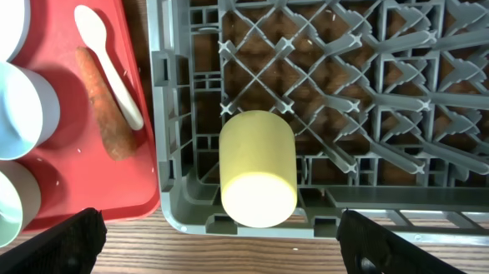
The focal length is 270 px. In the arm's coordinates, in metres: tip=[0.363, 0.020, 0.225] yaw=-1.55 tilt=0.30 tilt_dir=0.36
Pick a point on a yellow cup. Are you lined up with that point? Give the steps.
Yellow cup: at (258, 148)
Spot straight below the gripper: (235, 146)
Offset right in the picture ≈ 0.017 m
Offset up in the picture ≈ 0.000 m
Picture right, in the arm's axes = (cos(yaw), sin(yaw)) = (cos(-1.55), sin(-1.55)) = (0.021, -1.000)
Picture up, in the arm's axes = (-sin(yaw), cos(yaw)) = (1.000, 0.021)
Move = offset right × picture right + offset up × picture up = 0.017 × (0.021, -1.000) + 0.000 × (1.000, 0.021) = (0.000, -0.017) m
Target = tip + move = (0.363, 0.020) + (0.000, -0.017) = (0.363, 0.003) m
Distance to move = √(0.000² + (-0.017)²) = 0.017 m
Lined up (within 0.02 m)? 0.017 < 0.02, so yes
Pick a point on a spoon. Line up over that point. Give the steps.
Spoon: at (91, 27)
Spot straight below the gripper: (235, 146)
Offset right in the picture ≈ -0.177 m
Offset up in the picture ≈ 0.114 m
Picture right, in the arm's axes = (cos(yaw), sin(yaw)) = (cos(-1.55), sin(-1.55)) = (0.021, -1.000)
Picture up, in the arm's axes = (-sin(yaw), cos(yaw)) = (1.000, 0.021)
Move = offset right × picture right + offset up × picture up = -0.177 × (0.021, -1.000) + 0.114 × (1.000, 0.021) = (0.110, 0.179) m
Target = tip + move = (0.363, 0.020) + (0.110, 0.179) = (0.473, 0.199) m
Distance to move = √(0.110² + 0.179²) = 0.210 m
Already lined up (within 0.02 m)? 0.210 ≥ 0.02, so no
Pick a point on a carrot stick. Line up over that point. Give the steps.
Carrot stick: at (115, 131)
Spot straight below the gripper: (235, 146)
Offset right in the picture ≈ -0.141 m
Offset up in the picture ≈ -0.006 m (measured parallel to the ground, though from here the point appears above the landing spot)
Picture right, in the arm's axes = (cos(yaw), sin(yaw)) = (cos(-1.55), sin(-1.55)) = (0.021, -1.000)
Picture up, in the arm's axes = (-sin(yaw), cos(yaw)) = (1.000, 0.021)
Move = offset right × picture right + offset up × picture up = -0.141 × (0.021, -1.000) + (-0.006) × (1.000, 0.021) = (-0.009, 0.141) m
Target = tip + move = (0.363, 0.020) + (-0.009, 0.141) = (0.354, 0.161) m
Distance to move = √((-0.009)² + 0.141²) = 0.141 m
Already lined up (within 0.02 m)? 0.141 ≥ 0.02, so no
